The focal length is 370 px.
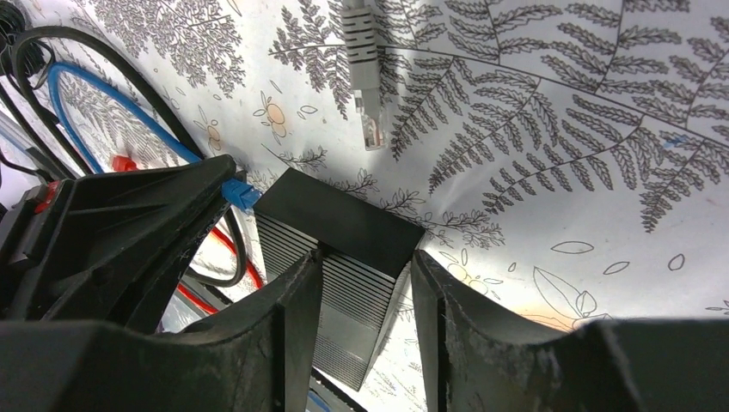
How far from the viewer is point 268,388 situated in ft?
0.232

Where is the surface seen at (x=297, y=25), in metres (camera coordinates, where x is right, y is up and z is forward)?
(-0.025, 0.065, 0.130)

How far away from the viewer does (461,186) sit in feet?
0.428

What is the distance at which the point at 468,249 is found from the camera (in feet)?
0.480

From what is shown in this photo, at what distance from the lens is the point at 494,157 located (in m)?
0.116

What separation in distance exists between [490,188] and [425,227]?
0.123ft

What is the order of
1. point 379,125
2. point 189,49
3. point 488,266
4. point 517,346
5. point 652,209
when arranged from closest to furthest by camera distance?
point 517,346, point 652,209, point 379,125, point 488,266, point 189,49

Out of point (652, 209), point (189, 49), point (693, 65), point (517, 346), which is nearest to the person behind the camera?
point (517, 346)

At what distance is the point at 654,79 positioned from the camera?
82mm

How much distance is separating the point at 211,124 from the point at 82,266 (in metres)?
0.093

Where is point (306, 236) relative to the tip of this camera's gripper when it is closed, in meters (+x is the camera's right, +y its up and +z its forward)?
(-0.024, 0.008, 0.001)

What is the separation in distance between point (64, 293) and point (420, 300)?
0.144 m

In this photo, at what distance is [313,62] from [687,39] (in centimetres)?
10.6

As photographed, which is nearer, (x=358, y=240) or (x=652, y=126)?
(x=652, y=126)

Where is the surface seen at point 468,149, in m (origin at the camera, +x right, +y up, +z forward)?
(0.033, 0.020, 0.120)

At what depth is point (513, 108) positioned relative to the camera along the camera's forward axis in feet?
0.340

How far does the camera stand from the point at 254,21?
14.1 centimetres

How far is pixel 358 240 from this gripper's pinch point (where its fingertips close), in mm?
7

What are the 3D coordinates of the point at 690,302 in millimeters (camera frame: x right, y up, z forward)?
(94, -27, 107)

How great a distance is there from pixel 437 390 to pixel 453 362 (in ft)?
0.073

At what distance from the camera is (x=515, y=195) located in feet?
0.393

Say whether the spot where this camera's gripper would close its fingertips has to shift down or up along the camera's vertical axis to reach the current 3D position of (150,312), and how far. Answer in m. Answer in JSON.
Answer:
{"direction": "down", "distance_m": 0.033}

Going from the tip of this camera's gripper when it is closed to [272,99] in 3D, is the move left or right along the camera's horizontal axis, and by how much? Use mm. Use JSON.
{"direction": "left", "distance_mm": 40}

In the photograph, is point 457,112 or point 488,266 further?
point 488,266

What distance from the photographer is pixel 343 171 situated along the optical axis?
0.162 metres

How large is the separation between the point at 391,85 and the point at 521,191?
5.4cm

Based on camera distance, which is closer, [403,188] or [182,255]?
[403,188]
